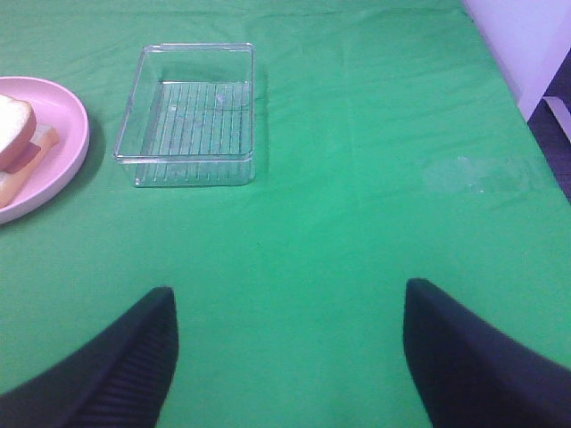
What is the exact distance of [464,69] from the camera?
1.895ft

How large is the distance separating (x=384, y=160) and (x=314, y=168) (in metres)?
0.076

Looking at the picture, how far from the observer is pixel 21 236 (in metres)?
0.409

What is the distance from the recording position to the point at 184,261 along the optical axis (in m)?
0.395

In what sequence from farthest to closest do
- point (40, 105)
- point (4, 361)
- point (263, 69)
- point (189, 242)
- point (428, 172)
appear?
1. point (263, 69)
2. point (40, 105)
3. point (428, 172)
4. point (189, 242)
5. point (4, 361)

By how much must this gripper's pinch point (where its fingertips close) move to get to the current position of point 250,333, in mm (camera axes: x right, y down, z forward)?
(-28, 77, 234)

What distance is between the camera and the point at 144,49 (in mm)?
527

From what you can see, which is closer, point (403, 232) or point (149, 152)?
point (403, 232)

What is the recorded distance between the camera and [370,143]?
492 mm

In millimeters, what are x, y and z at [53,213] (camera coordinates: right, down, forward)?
(-219, 15, 426)

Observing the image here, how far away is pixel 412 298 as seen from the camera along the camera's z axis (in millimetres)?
112

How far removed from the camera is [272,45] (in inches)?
23.97

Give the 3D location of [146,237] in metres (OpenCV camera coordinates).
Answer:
(-0.127, 0.036, 0.410)

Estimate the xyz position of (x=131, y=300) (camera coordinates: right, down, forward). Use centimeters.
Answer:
(-12.7, 8.5, 37.1)

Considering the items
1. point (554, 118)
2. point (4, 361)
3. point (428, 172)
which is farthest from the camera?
point (554, 118)

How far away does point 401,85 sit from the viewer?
556 mm

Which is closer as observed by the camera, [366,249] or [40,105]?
[366,249]

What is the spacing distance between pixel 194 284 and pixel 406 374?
183 mm

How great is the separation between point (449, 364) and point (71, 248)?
0.382m

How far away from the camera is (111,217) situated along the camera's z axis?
1.393ft

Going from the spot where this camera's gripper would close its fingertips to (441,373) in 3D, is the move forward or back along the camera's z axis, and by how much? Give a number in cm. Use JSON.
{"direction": "back", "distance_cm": 2.3}

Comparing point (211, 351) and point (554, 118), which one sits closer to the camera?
point (211, 351)

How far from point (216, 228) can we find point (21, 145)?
20.4 centimetres

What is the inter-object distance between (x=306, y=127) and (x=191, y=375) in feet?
0.946

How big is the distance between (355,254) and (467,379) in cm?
31.7

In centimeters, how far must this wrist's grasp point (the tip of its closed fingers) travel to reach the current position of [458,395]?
4.6

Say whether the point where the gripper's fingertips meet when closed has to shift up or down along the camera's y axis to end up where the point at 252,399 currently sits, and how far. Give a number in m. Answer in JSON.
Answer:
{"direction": "down", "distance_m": 0.114}
